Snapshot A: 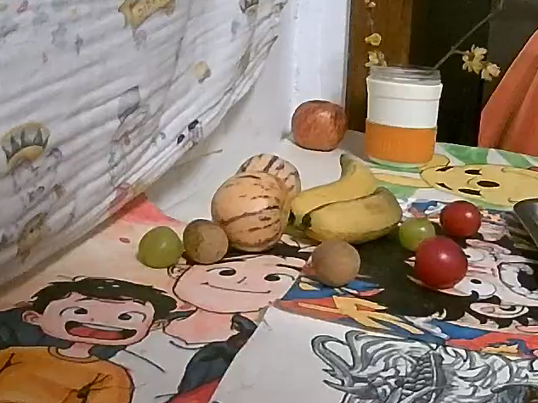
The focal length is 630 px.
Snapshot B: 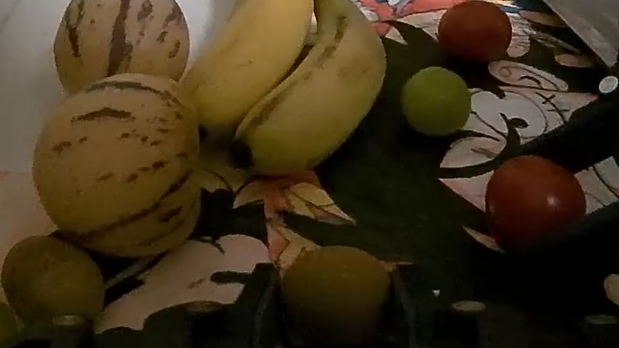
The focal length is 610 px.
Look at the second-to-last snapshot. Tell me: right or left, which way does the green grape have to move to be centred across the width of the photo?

right

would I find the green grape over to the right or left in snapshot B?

right

